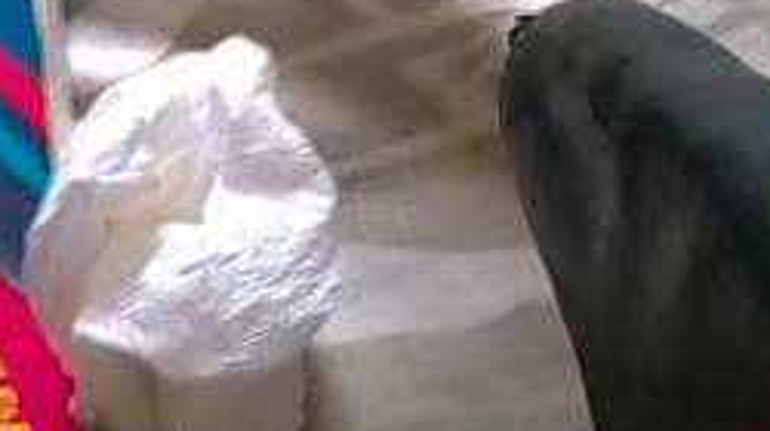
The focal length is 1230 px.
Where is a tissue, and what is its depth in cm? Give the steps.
Pixel: (180, 244)
Opposite edges: (49, 327), (331, 264)
Apparent size = sqrt((331 - 49)**2 + (327 - 264)**2) = 289 px
Actual size ~ 3.0 cm
Distance = focal length * actual size / apparent size = 1230 * 3.0 / 289 = 12.8 cm
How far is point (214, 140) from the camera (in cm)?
13.0
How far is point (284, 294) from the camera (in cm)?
12.6
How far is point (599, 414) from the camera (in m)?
0.094
